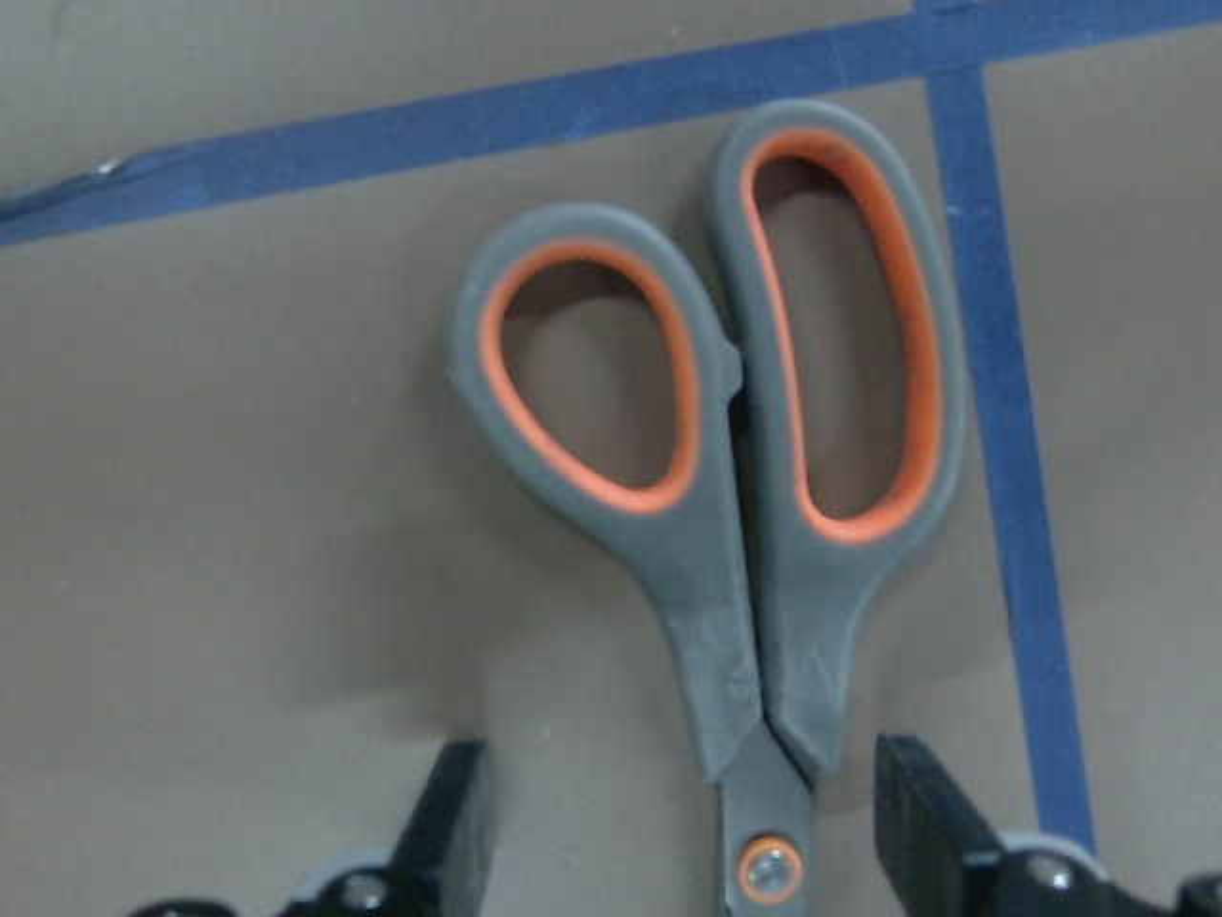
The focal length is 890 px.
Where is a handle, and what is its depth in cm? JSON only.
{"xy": [821, 568], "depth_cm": 13.9}
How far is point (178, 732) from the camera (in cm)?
14.2
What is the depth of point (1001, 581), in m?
0.153
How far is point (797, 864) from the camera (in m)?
0.144
